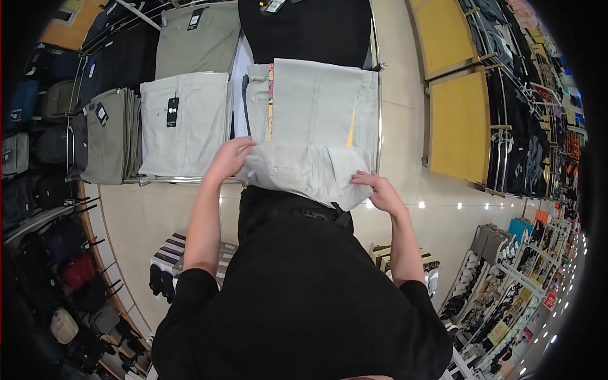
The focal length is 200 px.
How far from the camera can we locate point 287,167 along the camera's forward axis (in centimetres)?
51.5

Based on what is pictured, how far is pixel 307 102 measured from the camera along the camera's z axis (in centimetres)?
48.0

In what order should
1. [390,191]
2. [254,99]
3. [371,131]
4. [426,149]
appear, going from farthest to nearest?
[426,149] → [371,131] → [254,99] → [390,191]

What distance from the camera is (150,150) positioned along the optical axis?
55.8 cm

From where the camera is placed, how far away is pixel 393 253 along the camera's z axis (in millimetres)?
404

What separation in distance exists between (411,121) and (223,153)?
141.6 centimetres

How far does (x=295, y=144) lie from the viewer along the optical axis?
53.3cm

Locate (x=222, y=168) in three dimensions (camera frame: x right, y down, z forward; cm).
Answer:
(-15.1, -4.6, 38.0)

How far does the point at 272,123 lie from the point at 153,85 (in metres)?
0.479

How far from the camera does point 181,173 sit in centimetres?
56.8

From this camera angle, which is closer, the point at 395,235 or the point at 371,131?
the point at 395,235

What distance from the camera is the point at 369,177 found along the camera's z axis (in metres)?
0.436

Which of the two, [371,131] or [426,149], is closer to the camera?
[371,131]

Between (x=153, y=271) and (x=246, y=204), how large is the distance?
3.518 feet

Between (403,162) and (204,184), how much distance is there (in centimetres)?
137.9

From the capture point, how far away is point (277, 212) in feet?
1.304

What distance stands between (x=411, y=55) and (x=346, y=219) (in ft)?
5.189

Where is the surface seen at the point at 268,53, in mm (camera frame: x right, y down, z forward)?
(-69, -349, 402)

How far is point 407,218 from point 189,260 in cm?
47.5

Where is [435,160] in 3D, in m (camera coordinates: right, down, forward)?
(0.982, -0.212, 1.099)

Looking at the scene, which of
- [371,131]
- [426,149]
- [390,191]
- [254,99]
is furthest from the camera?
[426,149]

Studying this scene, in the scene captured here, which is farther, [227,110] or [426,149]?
[426,149]

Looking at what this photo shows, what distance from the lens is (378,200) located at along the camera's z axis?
16.32 inches
